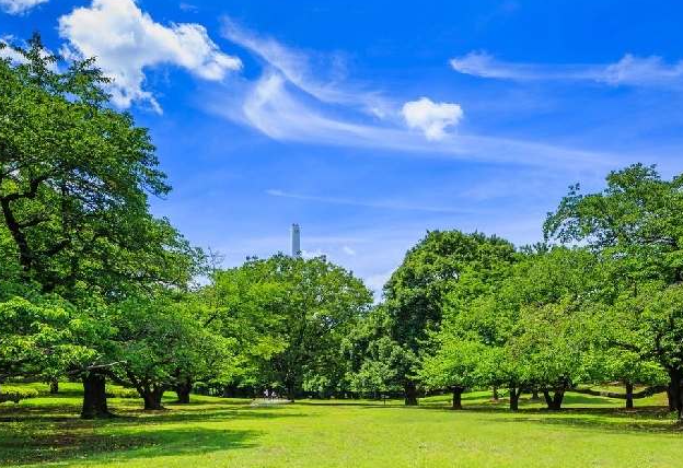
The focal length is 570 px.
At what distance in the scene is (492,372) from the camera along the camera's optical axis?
37505 millimetres

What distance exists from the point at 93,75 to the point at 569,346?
2436 centimetres

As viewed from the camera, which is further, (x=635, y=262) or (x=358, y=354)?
(x=358, y=354)

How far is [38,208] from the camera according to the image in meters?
23.1

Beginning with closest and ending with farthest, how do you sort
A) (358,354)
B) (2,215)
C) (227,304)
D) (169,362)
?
1. (2,215)
2. (169,362)
3. (227,304)
4. (358,354)

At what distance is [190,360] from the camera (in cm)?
2661

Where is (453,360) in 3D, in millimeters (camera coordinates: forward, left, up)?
(39495, -7838, -8797)

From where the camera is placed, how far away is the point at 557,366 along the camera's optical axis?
29.5 meters

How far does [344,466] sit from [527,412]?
92.8 feet

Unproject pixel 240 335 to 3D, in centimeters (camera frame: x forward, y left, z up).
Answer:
(4407, 765, -769)

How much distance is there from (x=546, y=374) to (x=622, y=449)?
58.5ft

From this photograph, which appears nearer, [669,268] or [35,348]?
[35,348]

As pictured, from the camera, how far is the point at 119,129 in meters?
22.5

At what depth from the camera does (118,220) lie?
22147 millimetres

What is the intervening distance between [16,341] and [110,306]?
6.37 metres

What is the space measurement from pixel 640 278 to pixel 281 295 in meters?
37.9

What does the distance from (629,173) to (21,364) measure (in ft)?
98.2

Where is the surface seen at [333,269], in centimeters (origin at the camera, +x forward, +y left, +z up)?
(6408, 86, -398)

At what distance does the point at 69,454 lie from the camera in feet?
56.4

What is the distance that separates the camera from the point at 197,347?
1055 inches

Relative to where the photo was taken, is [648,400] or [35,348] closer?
[35,348]

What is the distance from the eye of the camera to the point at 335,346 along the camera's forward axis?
61077 millimetres

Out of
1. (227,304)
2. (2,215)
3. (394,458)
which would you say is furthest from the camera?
(227,304)
